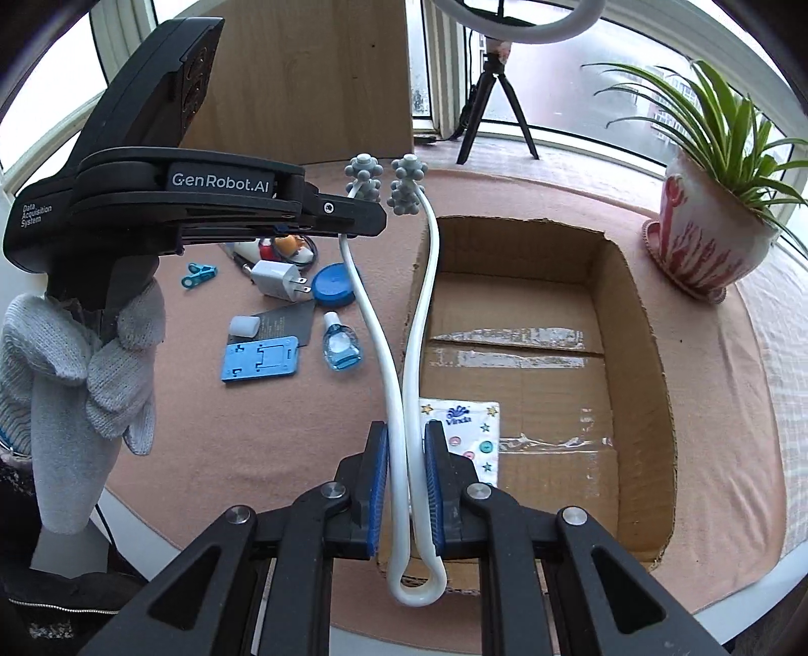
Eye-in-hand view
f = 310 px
Give me the width of the small blue bottle located at (341,344), please. Tell me briefly.
Something like 2.8 cm.

Camera-to-cardboard box located at (537,324) range? Tell me briefly.
About 23.8 cm from the camera.

What's the length of the vector from the cardboard box located at (537,324) to the small blue bottle located at (341,344)? Tell me briefly.
Approximately 15.7 cm.

